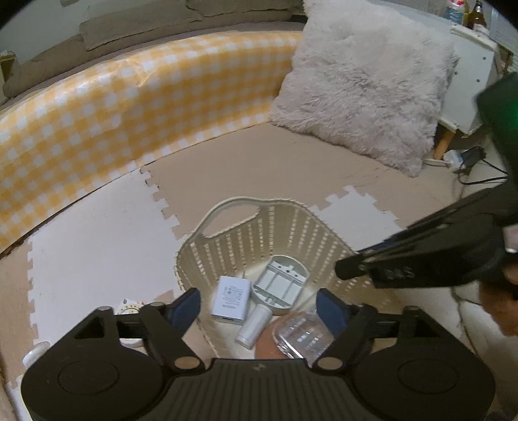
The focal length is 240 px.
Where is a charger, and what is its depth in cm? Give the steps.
Pixel: (230, 300)
Edges: (213, 296), (248, 303)
Size in the image = sqrt((248 - 213)^2 + (303 - 296)^2) = 36 px
Physical size: about 3.7 cm
Depth = focal length * physical size / size in the image = 240 * 3.7 / 36 = 24.7 cm
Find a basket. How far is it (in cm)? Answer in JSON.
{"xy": [293, 223], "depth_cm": 24.8}
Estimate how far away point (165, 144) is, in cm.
43.8
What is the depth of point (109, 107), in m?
0.294
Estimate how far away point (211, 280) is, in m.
0.262
